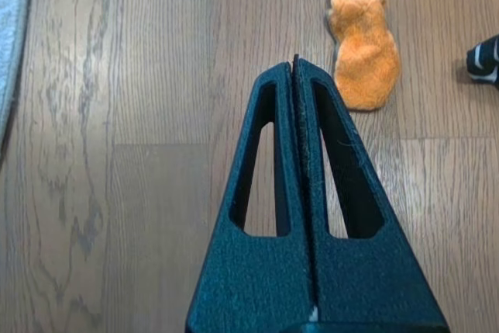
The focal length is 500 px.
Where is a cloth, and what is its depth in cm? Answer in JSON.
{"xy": [369, 64], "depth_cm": 65.5}
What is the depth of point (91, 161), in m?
0.66
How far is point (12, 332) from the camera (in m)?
0.60
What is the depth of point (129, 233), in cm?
63.5
